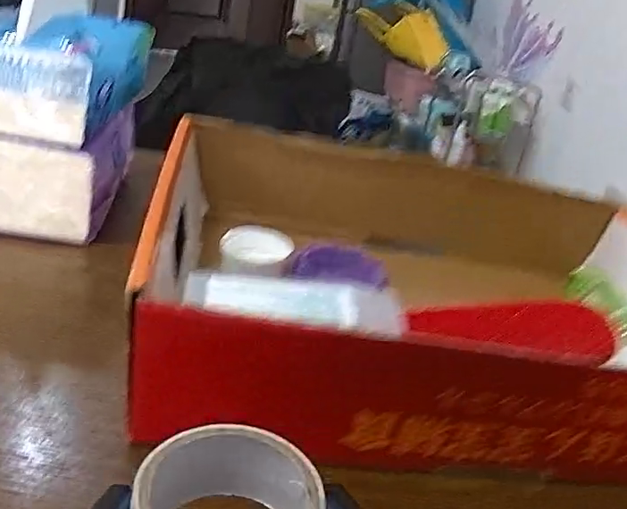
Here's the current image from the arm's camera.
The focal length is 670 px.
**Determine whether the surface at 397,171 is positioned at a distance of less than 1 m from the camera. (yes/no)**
Yes

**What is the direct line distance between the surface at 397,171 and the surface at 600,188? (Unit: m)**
1.26

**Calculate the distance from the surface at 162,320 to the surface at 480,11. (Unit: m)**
2.77

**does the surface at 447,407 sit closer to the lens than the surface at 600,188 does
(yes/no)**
Yes

